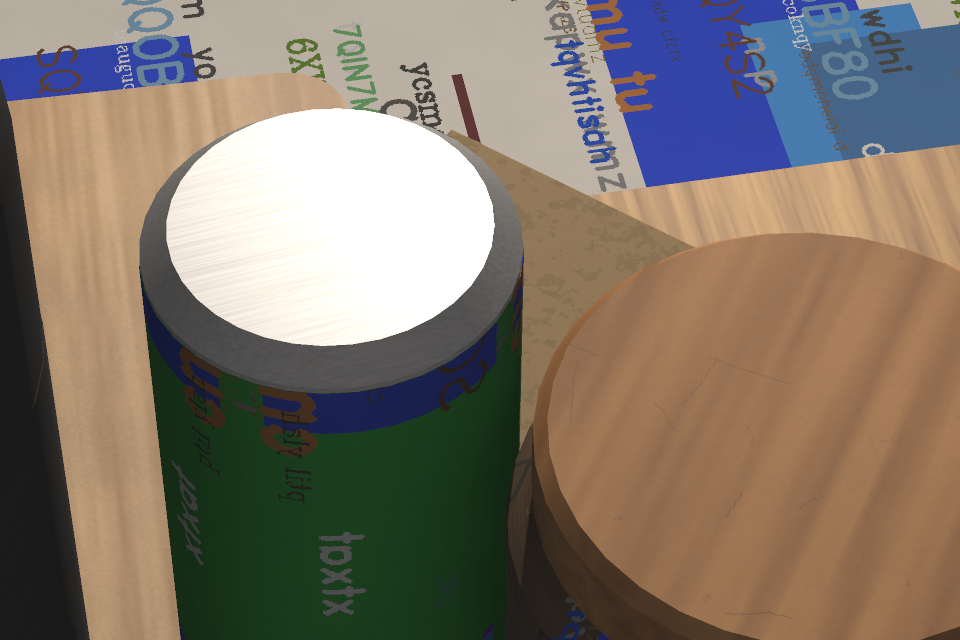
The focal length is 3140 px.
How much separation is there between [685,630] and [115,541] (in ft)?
0.58

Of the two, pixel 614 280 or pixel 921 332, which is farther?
pixel 614 280

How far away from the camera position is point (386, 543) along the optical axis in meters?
0.44

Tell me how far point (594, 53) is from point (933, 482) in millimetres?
1414

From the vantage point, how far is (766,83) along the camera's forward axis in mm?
1814

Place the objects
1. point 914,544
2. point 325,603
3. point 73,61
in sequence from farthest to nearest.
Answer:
point 73,61 > point 325,603 > point 914,544

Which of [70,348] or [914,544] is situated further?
[70,348]

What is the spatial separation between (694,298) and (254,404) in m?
0.07

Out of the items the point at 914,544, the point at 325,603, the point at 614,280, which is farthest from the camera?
the point at 614,280

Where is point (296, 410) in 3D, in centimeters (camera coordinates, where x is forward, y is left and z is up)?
(41.9, 2.4, -1.2)

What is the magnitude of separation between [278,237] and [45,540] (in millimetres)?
55

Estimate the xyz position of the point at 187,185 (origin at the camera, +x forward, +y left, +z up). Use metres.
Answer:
(0.435, 0.041, 0.019)

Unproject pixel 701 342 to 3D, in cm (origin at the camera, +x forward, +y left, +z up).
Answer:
(44.5, -3.1, -0.3)

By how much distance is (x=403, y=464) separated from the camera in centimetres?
43.0

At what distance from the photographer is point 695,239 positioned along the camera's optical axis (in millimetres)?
616

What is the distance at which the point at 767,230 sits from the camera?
617 millimetres

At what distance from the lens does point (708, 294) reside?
0.45 m

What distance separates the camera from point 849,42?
1838 mm

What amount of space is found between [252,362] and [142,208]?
20.6 centimetres

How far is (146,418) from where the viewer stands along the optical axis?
1.908 ft

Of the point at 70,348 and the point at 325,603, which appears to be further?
the point at 70,348

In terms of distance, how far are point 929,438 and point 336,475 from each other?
82 mm

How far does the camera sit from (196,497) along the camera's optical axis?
446 millimetres
